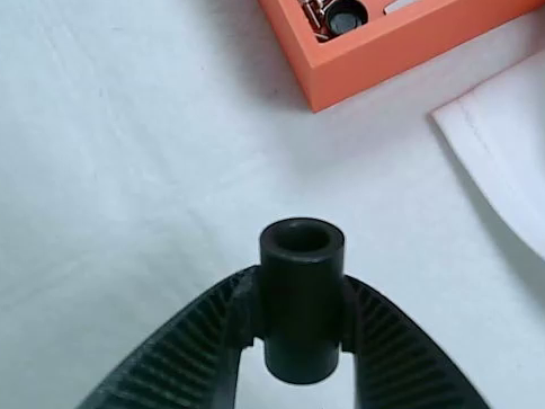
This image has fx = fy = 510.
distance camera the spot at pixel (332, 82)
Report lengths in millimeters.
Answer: 166 mm
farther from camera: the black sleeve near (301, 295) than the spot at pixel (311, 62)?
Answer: Nope
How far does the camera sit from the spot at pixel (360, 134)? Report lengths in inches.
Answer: 7.6 in
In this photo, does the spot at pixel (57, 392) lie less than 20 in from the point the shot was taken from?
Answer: Yep
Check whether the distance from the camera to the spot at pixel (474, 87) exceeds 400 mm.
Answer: Nope
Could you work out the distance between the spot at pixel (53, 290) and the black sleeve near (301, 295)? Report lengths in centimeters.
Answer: 12.0 cm
